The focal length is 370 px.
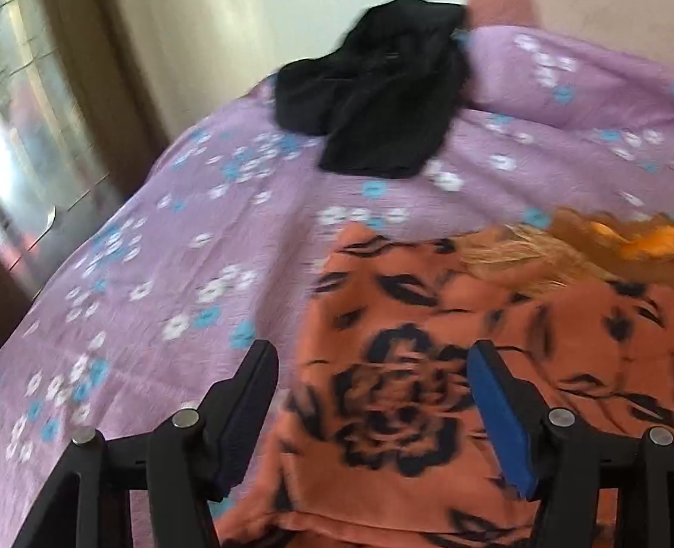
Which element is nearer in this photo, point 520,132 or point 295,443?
point 295,443

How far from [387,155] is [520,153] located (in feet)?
0.461

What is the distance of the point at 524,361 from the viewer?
0.156m

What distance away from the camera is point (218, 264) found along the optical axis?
1.058 feet

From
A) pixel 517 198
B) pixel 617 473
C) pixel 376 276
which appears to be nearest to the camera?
pixel 617 473

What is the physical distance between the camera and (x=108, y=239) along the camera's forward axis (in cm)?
43.6

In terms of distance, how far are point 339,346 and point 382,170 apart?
23.3 cm

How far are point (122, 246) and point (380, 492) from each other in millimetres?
421

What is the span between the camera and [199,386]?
223 mm

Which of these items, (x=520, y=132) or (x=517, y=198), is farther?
(x=520, y=132)

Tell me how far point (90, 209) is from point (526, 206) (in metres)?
0.933

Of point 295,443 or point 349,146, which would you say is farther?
point 349,146

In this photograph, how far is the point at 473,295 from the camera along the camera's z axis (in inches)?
7.81

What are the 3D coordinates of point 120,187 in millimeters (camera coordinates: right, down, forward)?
(-588, -221, 840)

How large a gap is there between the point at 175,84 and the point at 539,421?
117.4cm

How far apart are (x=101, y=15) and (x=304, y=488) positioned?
111.1cm

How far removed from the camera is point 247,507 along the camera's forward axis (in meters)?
0.129

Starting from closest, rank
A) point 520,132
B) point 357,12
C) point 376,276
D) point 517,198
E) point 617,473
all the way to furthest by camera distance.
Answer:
point 617,473, point 376,276, point 517,198, point 520,132, point 357,12

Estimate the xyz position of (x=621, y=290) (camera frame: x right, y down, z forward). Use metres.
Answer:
(0.162, 0.013, 0.163)

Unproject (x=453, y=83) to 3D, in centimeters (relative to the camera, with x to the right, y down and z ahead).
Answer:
(14.6, -24.3, 40.4)

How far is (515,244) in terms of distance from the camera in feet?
0.750

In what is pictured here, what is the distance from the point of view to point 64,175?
67.9 cm

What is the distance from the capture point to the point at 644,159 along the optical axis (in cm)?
27.8
